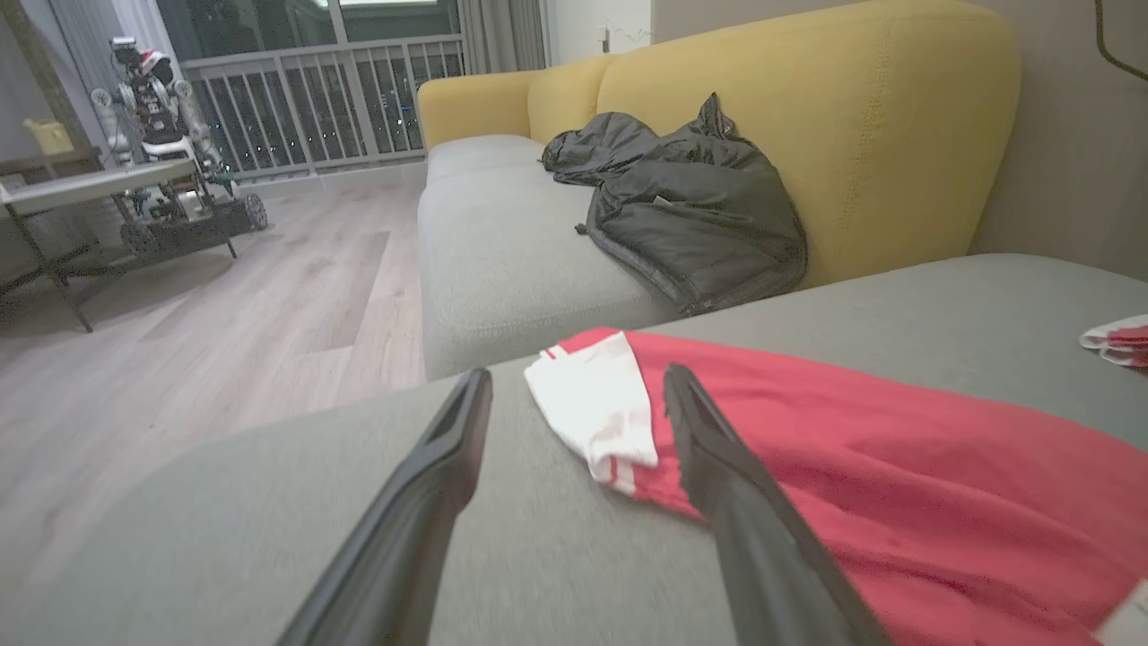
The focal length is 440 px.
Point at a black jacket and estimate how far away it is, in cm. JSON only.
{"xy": [691, 218], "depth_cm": 61.6}
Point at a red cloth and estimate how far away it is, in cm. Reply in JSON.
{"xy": [970, 501], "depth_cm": 19.4}
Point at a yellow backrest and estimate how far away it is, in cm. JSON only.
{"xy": [866, 88], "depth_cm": 57.4}
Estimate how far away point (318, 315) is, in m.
1.469
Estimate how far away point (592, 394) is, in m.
0.317
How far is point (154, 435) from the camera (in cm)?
98.1
